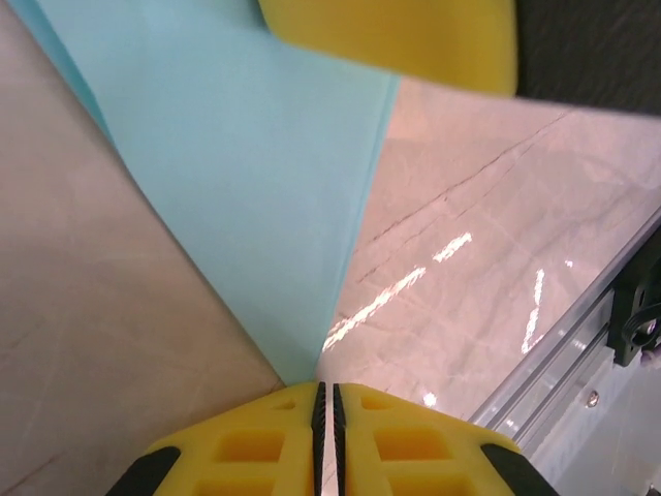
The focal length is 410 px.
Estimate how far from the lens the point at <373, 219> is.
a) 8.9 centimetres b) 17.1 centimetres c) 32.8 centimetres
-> a
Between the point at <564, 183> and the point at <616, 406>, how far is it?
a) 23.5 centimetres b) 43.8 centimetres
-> a
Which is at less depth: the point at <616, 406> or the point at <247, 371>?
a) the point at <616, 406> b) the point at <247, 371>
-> b
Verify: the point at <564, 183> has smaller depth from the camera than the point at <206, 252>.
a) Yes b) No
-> b
